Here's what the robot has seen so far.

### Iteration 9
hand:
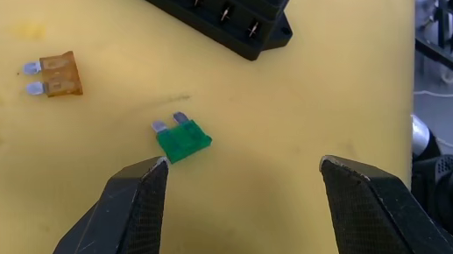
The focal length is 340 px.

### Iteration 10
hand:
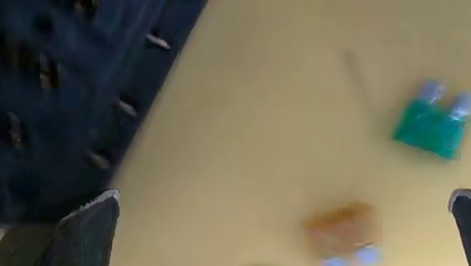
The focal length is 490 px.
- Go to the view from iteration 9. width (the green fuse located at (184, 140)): 0.7 inches
